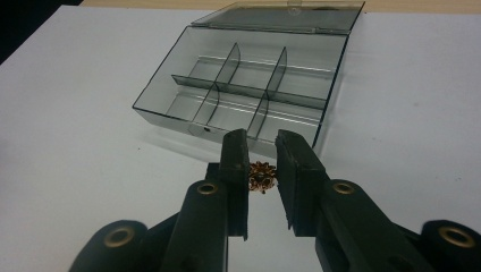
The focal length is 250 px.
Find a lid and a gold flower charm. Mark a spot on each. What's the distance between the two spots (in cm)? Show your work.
Lid: pixel (290, 16), depth ≈ 31.8 cm
Gold flower charm: pixel (262, 171), depth ≈ 10.3 cm
Gap in the image plane ≈ 17.9 cm
Depth gap = 31.8 - 10.3 = 21.5 cm
Total distance = √(gap in the image plane² + depth gap²) = √(17.9² + 21.5²) = 28.0 cm
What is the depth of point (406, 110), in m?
0.217
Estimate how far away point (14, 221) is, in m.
0.276
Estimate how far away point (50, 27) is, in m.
0.508
